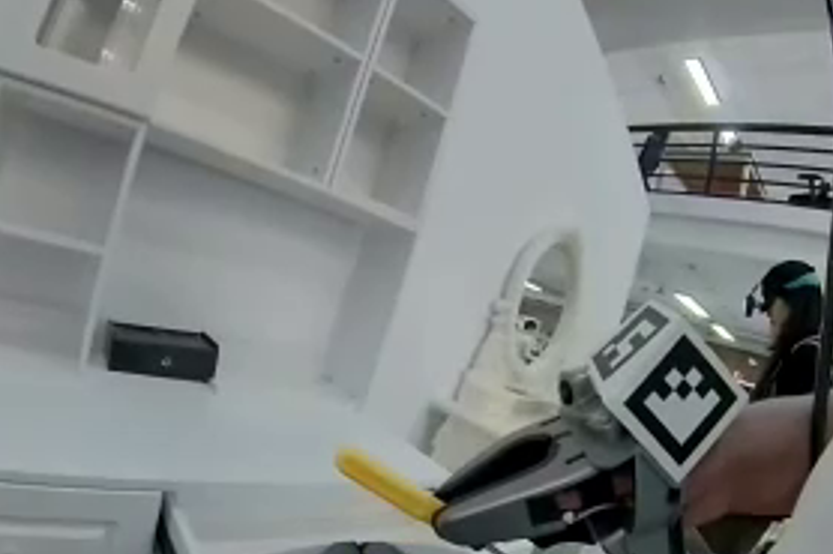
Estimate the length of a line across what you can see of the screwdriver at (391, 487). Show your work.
Physical span ≈ 7.4 cm
Opposite edges: (337, 453), (436, 515)
Span in the image = sqrt((436 - 337)^2 + (515 - 453)^2) = 117 px
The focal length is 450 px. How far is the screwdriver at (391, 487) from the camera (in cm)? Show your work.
Distance from the camera = focal length * physical span / span in the image = 450 * 7.4 / 117 = 28.5 cm
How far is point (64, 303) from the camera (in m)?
0.88
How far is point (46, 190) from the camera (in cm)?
80.9
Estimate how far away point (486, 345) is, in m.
1.67
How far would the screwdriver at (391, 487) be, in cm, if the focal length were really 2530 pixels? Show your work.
Distance from the camera = focal length * physical span / span in the image = 2530 * 7.4 / 117 = 160.0 cm
